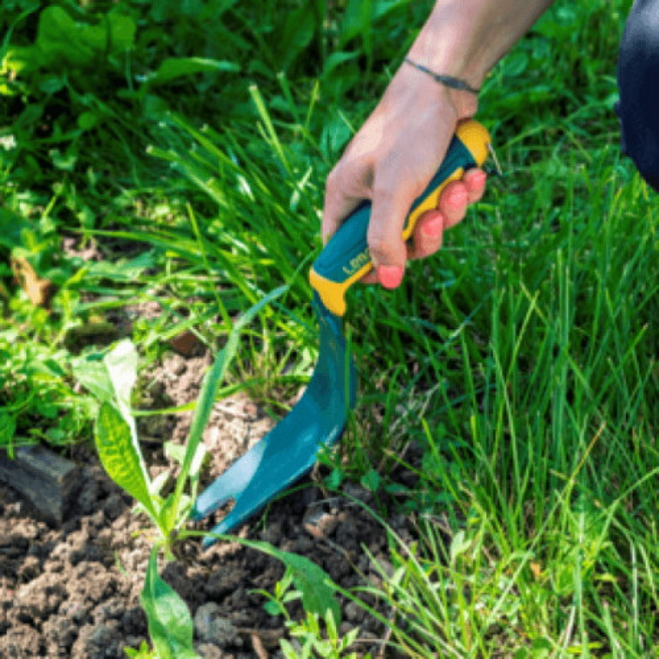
> depth of the gardening hand tool
(Unit: cm) Digits only.
81.3
> What's the 3D distance the gardening hand tool at (334, 357) to the black cord bracelet at (443, 78)? (Unit: cm) Digits only.
18.8
> Range to the teal rubber grip? (Unit: cm) Digits only.
76.6
